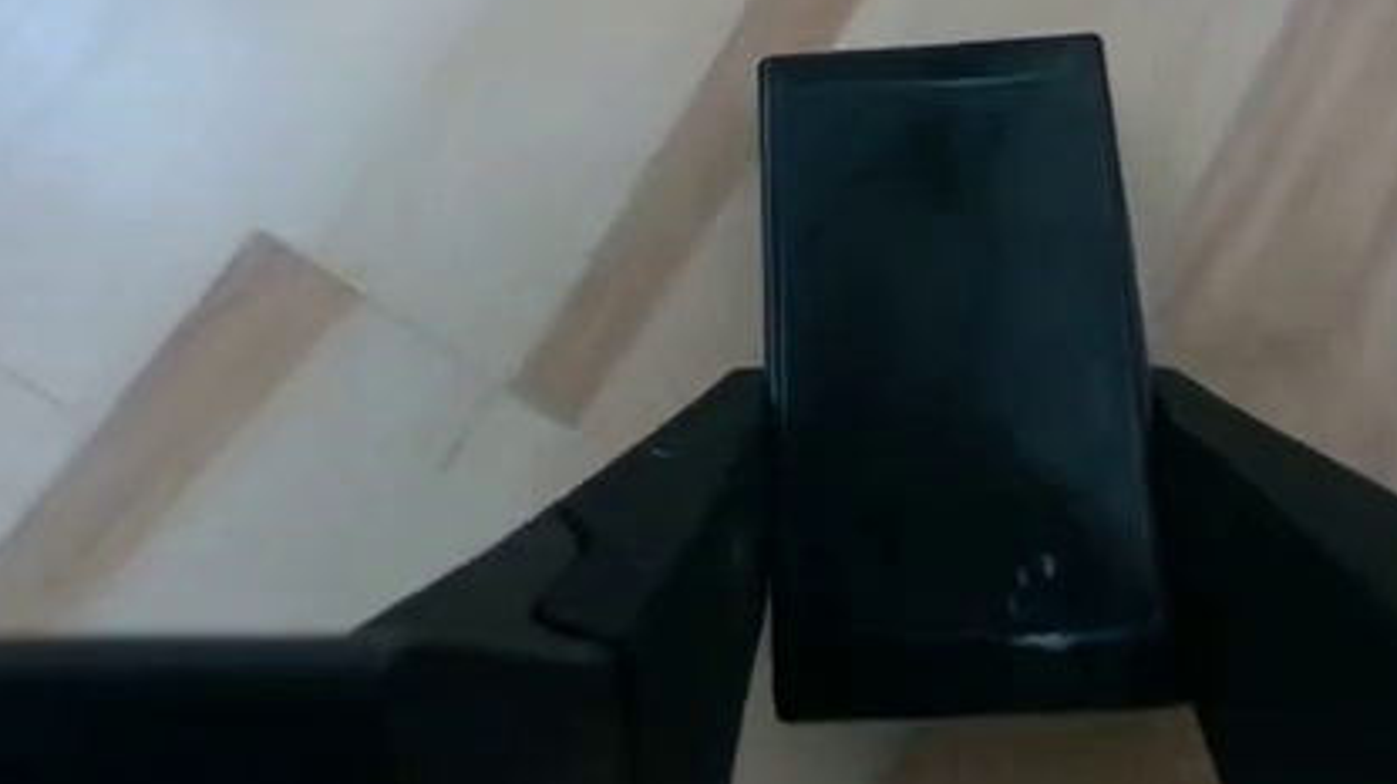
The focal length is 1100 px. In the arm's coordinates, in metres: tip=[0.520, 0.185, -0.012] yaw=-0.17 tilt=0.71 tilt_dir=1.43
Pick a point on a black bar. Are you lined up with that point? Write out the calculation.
Black bar: at (954, 371)
Going straight down, the gripper lands at: (957, 420)
Offset right in the image ≈ -0.002 m
Offset up in the image ≈ 0.000 m
Image right, in the arm's axes = (cos(yaw), sin(yaw)) = (cos(-0.17), sin(-0.17)) = (0.986, -0.169)
Image up, in the arm's axes = (-sin(yaw), cos(yaw)) = (0.169, 0.986)
Move = offset right × image right + offset up × image up = -0.002 × (0.986, -0.169) + 0.000 × (0.169, 0.986) = (-0.002, 0.000) m
New position = tip + move = (0.520, 0.185) + (-0.002, 0.000) = (0.518, 0.185) m
Distance to move = √((-0.002)² + 0.000²) = 0.002 m
Lined up (within 0.02 m)? 0.002 < 0.02, so yes
